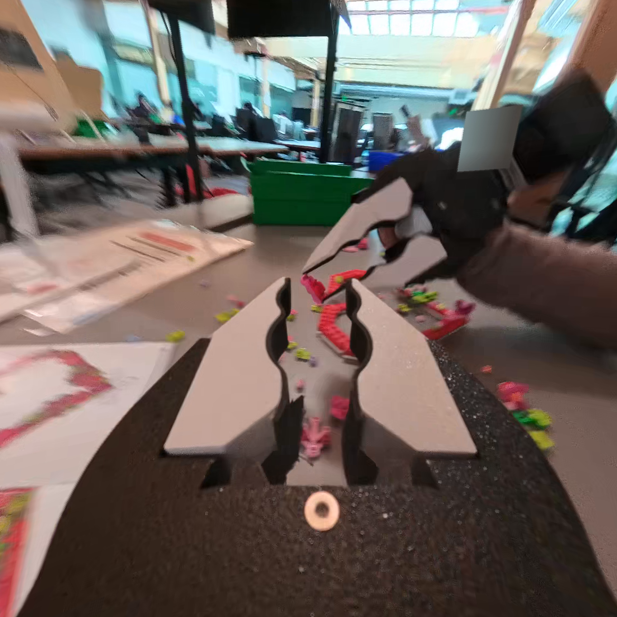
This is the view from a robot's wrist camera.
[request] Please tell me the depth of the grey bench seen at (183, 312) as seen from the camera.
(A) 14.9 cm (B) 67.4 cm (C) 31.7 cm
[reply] (C) 31.7 cm
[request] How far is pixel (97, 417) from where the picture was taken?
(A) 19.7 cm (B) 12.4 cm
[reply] (A) 19.7 cm
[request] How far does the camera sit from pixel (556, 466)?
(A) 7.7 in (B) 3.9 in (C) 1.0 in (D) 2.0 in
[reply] (A) 7.7 in
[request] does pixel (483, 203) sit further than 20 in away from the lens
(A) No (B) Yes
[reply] (A) No
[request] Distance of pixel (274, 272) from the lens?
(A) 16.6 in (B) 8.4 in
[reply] (A) 16.6 in
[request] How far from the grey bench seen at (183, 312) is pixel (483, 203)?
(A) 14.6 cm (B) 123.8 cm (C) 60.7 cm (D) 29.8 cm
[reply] (D) 29.8 cm
